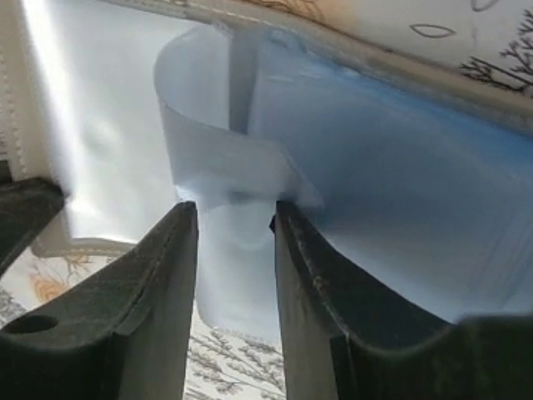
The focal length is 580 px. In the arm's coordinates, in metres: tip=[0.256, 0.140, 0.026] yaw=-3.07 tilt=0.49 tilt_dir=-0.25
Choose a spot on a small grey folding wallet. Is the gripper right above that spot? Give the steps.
Small grey folding wallet: pixel (155, 94)
Going straight down, the gripper lands at: (241, 204)
Error right in the image: about -0.026 m
Error up in the image: about 0.026 m
Image right, in the arm's axes = (cos(yaw), sin(yaw)) = (cos(-3.07), sin(-3.07)) = (-0.997, -0.072)
Image up, in the arm's axes = (-sin(yaw), cos(yaw)) = (0.072, -0.997)
Move = error right * image right + error up * image up = -0.026 * (-0.997, -0.072) + 0.026 * (0.072, -0.997) = (0.028, -0.024) m
Target = tip + move = (0.256, 0.140) + (0.028, -0.024) = (0.284, 0.116) m
Length of the move = sqrt(0.028^2 + (-0.024)^2) = 0.037 m
Lined up (within 0.02 m)? 0.037 >= 0.02, so no
